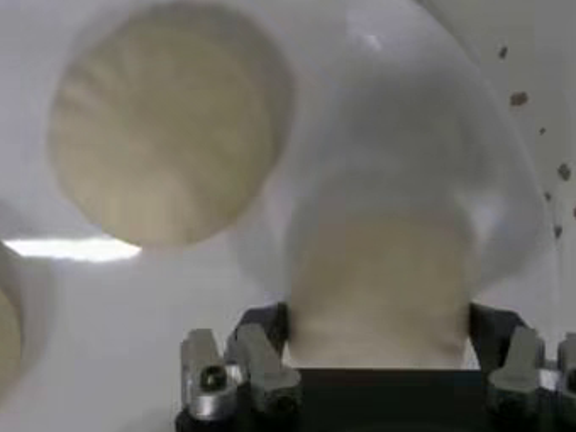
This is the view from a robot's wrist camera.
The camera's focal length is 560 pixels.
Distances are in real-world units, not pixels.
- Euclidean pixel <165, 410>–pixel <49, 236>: 3 inches
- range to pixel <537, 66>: 9 inches
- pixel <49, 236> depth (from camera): 9 inches
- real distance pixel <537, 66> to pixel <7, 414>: 11 inches
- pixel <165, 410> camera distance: 10 inches
